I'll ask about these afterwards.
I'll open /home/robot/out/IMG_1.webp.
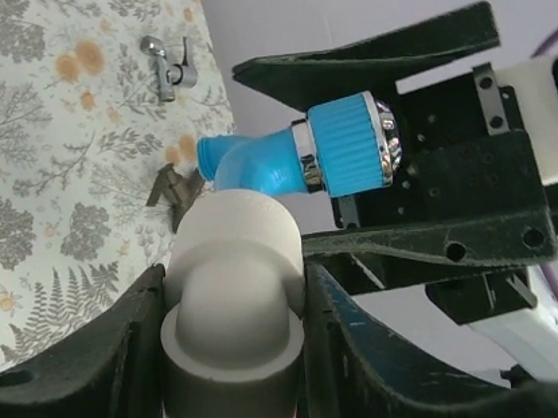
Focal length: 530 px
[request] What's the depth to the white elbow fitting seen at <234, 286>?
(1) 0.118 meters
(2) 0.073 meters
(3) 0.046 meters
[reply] 1
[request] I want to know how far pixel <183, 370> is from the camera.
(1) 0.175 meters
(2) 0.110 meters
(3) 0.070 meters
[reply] 2
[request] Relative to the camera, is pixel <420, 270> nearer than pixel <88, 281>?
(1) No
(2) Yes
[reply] 2
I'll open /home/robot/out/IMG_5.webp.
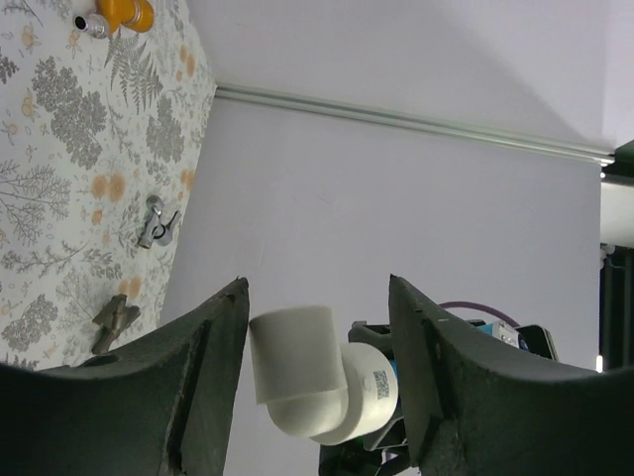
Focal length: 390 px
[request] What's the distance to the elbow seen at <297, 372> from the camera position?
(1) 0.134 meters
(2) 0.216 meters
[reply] 1
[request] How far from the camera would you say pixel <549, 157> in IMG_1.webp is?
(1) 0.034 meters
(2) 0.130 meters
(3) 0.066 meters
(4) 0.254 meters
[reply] 4
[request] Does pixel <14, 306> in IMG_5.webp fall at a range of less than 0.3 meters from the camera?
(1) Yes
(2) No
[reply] 2
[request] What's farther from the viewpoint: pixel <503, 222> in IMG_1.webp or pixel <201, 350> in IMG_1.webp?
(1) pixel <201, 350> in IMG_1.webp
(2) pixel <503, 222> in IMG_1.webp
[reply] 2
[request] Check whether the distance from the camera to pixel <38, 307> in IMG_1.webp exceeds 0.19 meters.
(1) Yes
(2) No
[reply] 1
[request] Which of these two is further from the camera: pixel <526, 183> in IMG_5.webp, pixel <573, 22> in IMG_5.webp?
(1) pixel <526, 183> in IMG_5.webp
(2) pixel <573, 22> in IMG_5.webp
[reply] 1
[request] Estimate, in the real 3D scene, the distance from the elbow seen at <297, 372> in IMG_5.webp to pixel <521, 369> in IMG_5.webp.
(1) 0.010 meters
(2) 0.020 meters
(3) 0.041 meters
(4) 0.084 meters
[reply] 4
